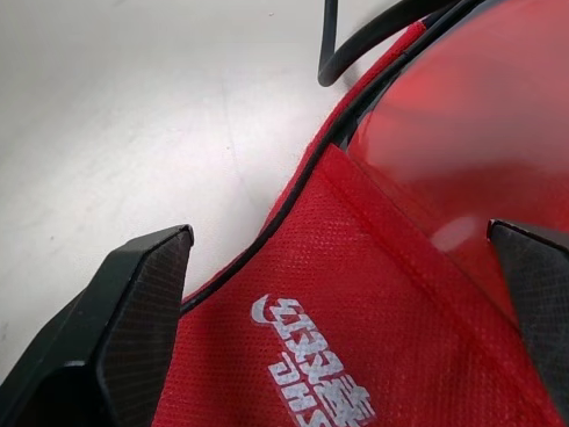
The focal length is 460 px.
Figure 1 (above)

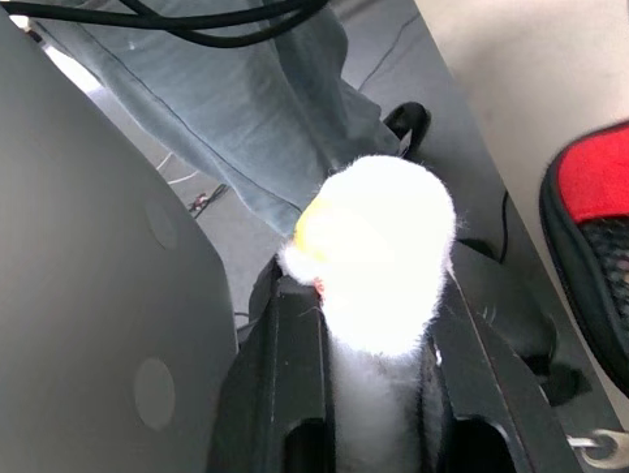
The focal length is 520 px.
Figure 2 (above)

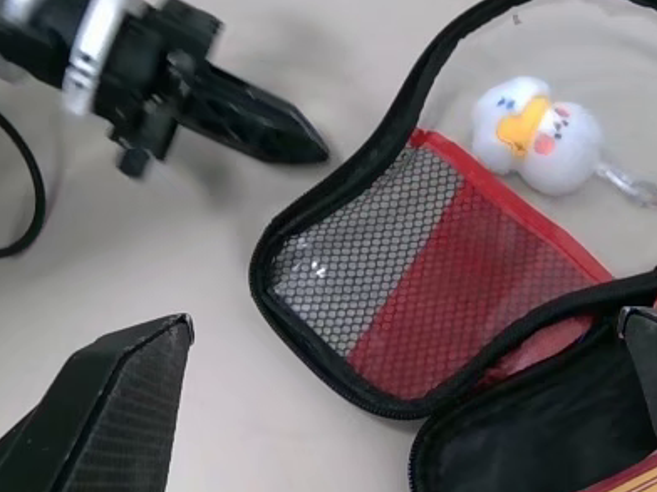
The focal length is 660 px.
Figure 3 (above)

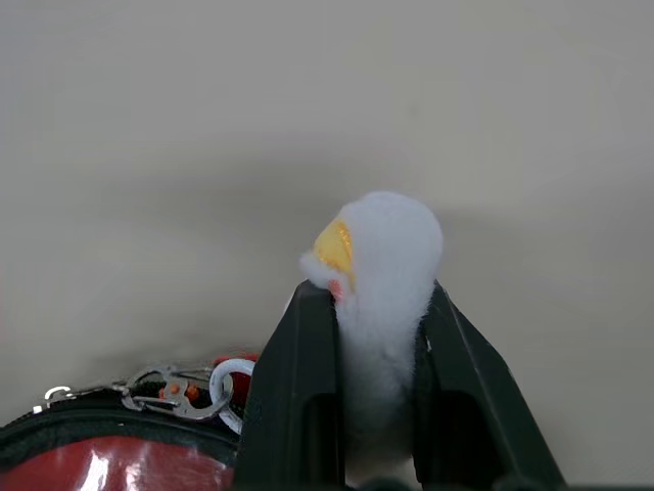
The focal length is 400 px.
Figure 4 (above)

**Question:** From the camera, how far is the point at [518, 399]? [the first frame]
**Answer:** Depth: 0.090 m.

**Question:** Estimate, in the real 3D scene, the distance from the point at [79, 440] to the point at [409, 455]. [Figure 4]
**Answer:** About 0.102 m.

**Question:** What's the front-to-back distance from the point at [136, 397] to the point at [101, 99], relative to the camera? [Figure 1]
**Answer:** That's about 0.133 m.

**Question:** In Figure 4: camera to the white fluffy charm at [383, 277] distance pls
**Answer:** The depth is 0.069 m.

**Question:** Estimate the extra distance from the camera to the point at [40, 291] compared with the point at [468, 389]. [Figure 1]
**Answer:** 0.067 m.

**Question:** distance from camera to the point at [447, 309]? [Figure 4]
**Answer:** It's about 0.071 m away.

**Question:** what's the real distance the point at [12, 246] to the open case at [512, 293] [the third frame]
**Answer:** Just about 0.233 m.

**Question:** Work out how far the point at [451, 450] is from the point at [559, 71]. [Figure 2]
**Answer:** Around 0.217 m.

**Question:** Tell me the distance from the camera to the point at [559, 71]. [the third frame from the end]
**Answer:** Estimated at 0.231 m.

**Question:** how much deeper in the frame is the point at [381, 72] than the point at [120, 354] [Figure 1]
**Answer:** Approximately 0.084 m.

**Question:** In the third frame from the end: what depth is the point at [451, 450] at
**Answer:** Looks like 0.063 m.

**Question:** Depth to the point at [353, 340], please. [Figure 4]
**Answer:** Approximately 0.068 m.

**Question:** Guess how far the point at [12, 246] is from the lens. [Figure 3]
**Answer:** The depth is 0.315 m.

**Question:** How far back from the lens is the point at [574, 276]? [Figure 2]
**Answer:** The depth is 0.176 m.

